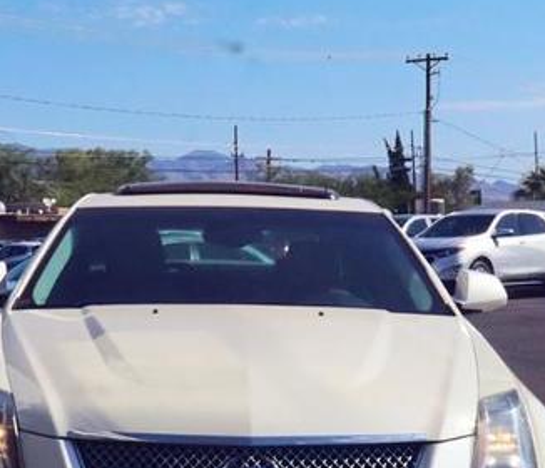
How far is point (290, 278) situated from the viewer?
6.54m

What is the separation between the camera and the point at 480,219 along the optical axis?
28.8 m

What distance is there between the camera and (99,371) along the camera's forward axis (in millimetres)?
5088

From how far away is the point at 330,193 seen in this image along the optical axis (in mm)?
7645

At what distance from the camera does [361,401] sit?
4907mm

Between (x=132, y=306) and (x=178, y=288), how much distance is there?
1.13ft

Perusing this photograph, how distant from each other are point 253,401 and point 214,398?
121 mm

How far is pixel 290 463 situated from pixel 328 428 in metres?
0.16

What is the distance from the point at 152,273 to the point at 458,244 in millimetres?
21363

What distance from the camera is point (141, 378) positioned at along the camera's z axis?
16.5ft

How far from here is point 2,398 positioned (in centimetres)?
497

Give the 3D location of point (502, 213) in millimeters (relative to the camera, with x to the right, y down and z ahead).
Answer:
(4229, -384, 28776)

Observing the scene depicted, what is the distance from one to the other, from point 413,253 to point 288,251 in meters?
0.55

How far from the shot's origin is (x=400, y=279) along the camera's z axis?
659 cm

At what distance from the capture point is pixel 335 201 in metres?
7.29

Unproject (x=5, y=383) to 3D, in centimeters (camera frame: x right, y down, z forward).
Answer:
(-87, 49, 505)

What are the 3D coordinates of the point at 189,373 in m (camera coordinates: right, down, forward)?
(-0.27, 0.45, 5.07)
